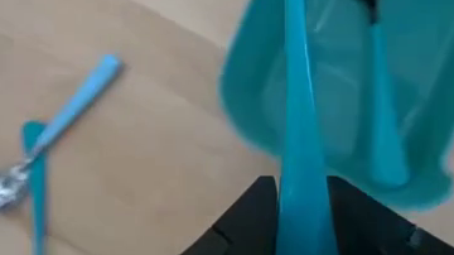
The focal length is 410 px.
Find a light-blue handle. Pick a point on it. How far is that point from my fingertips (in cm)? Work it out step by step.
Where the fingertips would meet: at (297, 192), depth ≈ 10.9 cm
Light-blue handle: at (100, 77), depth ≈ 31.6 cm
Ahead = object depth - fingertip depth = 31.6 - 10.9 = 20.7 cm
Right of the fingertips ≈ -13.2 cm
Down from the fingertips ≈ -5.3 cm
Distance = √(ahead² + right² + down²) = √(20.7² + (-13.2)² + (-5.3)²) = 25.1 cm
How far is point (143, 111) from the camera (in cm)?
31.6
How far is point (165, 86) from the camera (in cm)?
31.6
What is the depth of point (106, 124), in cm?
31.8
